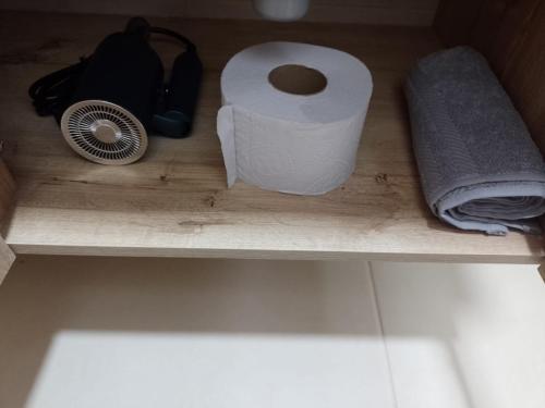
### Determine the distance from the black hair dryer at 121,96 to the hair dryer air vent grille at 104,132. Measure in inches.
approx. 1.3 in

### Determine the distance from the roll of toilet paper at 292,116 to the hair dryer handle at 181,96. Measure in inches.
approx. 5.3 in

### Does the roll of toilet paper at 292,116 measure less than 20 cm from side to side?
yes

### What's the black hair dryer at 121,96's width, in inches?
approx. 5.4 in

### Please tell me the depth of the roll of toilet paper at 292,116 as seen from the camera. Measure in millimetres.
approx. 462 mm

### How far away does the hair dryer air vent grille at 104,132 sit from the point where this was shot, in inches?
approx. 19.4 in

